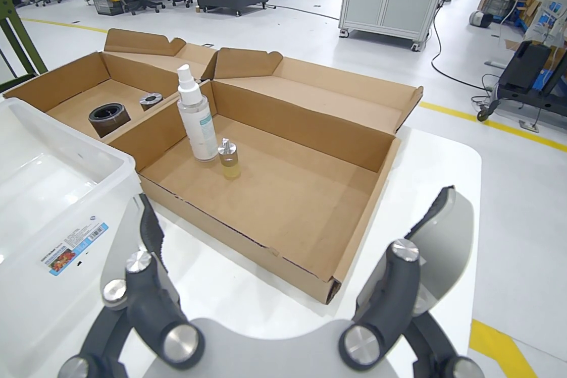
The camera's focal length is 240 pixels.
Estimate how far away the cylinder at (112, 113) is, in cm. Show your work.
Physical size ≈ 5.1 cm
Endpoints: (93, 126), (124, 107)
Size in the image = sqrt((124 - 93)^2 + (126 - 107)^2) = 36 px
Depth = focal length * physical size / size in the image = 240 * 5.1 / 36 = 34.0 cm
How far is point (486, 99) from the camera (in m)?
1.65
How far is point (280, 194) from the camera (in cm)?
33.4
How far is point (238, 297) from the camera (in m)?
0.25
